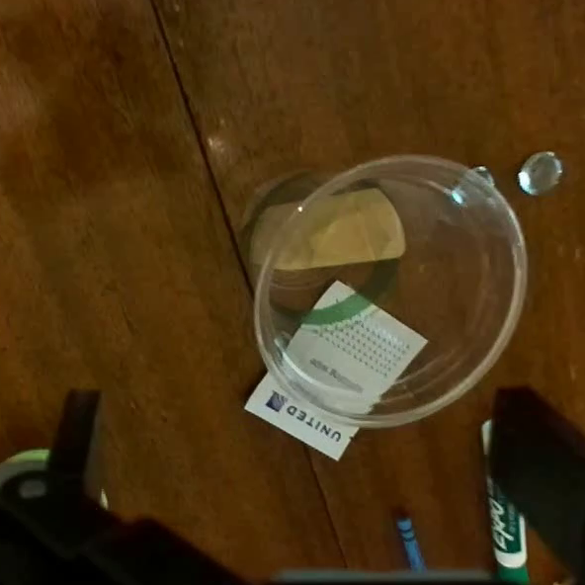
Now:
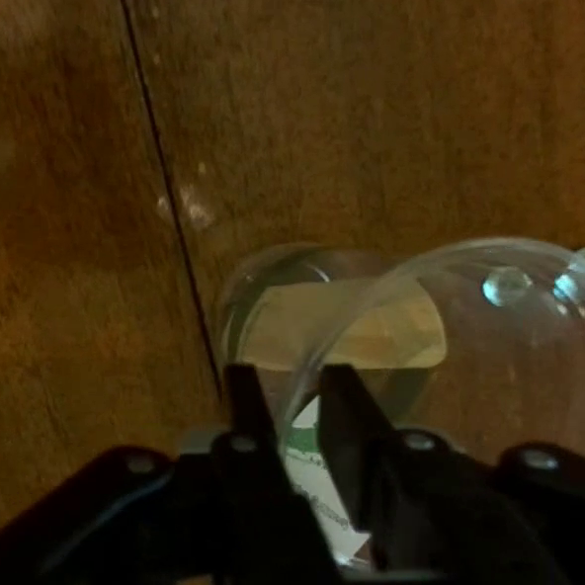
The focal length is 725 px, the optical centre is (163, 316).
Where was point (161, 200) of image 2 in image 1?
[193, 147]
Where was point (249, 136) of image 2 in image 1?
[256, 93]
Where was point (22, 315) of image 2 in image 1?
[99, 245]
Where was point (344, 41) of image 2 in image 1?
[323, 12]
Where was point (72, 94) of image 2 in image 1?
[121, 77]
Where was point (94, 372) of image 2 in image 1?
[155, 283]
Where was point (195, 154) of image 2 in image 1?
[216, 111]
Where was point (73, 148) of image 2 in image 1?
[125, 117]
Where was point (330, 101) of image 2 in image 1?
[316, 59]
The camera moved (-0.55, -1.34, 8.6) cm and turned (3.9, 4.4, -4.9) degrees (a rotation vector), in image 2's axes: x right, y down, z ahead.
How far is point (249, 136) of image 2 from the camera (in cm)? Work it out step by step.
In image 1: (256, 93)
Lens distortion: small
Without the rotation = (256, 93) rotated by (-3.9, -4.4, 4.9) degrees = (215, 154)
Shift in x = 215 - 249 = -34 px
Pixels from centre = 215 - 163 = 52 px
Depth = (focal length * move right - pixels from centre * move ahead) / shift = (725 * (-0.55) - 52 * 8.6) / (-34) = (-398.75 - 447.2) / (-34) = -845.95 / (-34) = 24.9 cm
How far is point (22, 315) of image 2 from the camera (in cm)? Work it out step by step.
In image 1: (99, 245)
Lens distortion: small
Without the rotation = (99, 245) rotated by (-3.9, -4.4, 4.9) degrees = (47, 286)
Shift in y = 286 - 315 = -29 px
Pixels from centre = 286 - 316 = -30 px
Depth = (focal length * move down - pixels from centre * move ahead) / shift = (725 * (-1.34) - (-30) * 8.6) / (-29) = (-971.5 - (-258)) / (-29) = -713.5 / (-29) = 24.6 cm
